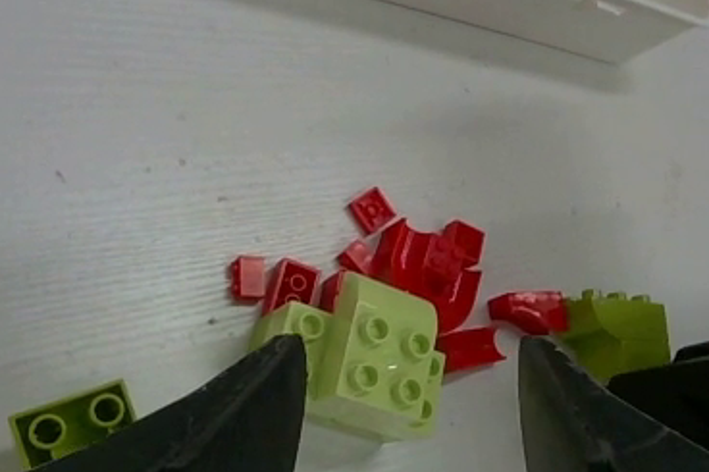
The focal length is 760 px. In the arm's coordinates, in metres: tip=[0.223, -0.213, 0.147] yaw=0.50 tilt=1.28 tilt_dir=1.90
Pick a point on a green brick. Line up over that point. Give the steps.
Green brick: pixel (54, 430)
Spot straight below the gripper: (225, 436)
Offset right in the picture ≈ -0.057 m
Offset up in the picture ≈ -0.006 m
Picture right, in the arm's axes = (cos(yaw), sin(yaw)) = (cos(0.50), sin(0.50)) = (0.878, 0.479)
Picture up, in the arm's axes = (-sin(yaw), cos(yaw)) = (-0.479, 0.878)
Move = offset right · picture right + offset up · picture up = -0.057 · (0.878, 0.479) + (-0.006) · (-0.479, 0.878) = (-0.047, -0.033) m
New position = tip + move = (0.223, -0.213) + (-0.047, -0.033) = (0.176, -0.246) m
Length of the move = √((-0.047)² + (-0.033)²) = 0.057 m
Lined up before the move (within 0.02 m)? 0.057 ≥ 0.02, so no
